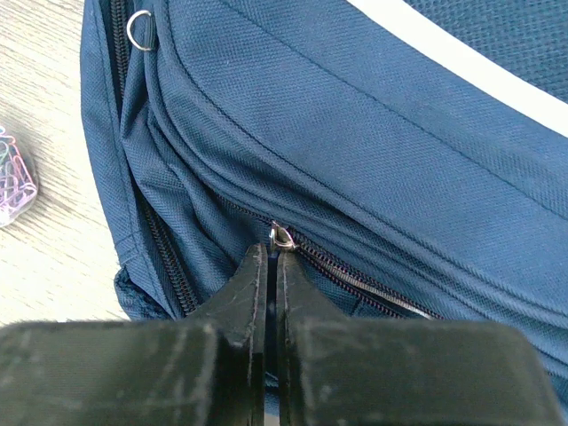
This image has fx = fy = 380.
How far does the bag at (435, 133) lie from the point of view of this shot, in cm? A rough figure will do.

Roughly 12 cm.

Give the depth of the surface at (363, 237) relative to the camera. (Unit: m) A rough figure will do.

Roughly 0.14 m.

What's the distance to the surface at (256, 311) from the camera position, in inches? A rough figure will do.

Roughly 3 in.

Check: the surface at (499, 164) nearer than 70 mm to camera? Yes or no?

No.

